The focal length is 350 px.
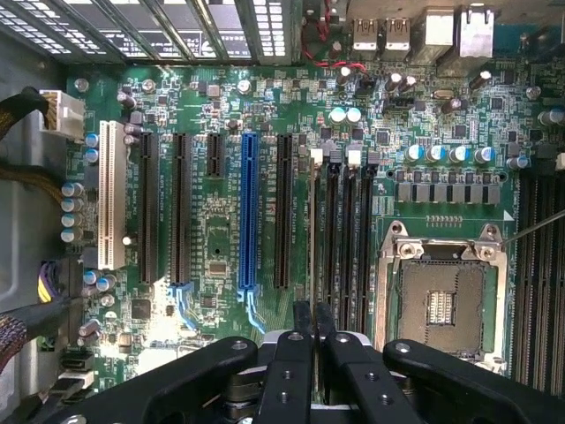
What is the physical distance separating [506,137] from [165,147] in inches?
7.96

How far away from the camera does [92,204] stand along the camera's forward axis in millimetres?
210

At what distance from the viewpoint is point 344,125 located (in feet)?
0.67

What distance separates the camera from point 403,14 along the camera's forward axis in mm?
179

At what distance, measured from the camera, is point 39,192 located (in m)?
0.20

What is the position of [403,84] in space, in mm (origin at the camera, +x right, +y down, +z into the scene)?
(69, -75, 196)

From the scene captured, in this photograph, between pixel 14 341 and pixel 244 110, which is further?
pixel 244 110

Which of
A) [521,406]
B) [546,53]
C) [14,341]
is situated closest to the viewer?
[521,406]

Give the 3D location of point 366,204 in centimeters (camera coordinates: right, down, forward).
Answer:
(5.0, -0.7, 20.3)

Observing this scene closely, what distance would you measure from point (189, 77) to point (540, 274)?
23.6cm

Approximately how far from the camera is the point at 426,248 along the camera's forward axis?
0.671 ft

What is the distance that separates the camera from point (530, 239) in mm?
201

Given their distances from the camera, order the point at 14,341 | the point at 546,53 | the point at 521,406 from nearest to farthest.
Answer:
the point at 521,406
the point at 14,341
the point at 546,53

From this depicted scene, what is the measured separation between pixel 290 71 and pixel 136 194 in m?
0.12

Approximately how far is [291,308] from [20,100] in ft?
0.56

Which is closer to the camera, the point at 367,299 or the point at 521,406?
the point at 521,406

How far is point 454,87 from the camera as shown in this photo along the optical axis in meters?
0.20

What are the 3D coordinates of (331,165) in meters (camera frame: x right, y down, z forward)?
(0.027, -0.028, 0.192)

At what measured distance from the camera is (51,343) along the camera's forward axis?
186 millimetres

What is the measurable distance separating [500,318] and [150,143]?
0.23 meters

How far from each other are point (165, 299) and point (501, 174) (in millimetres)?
214

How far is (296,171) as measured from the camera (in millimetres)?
207
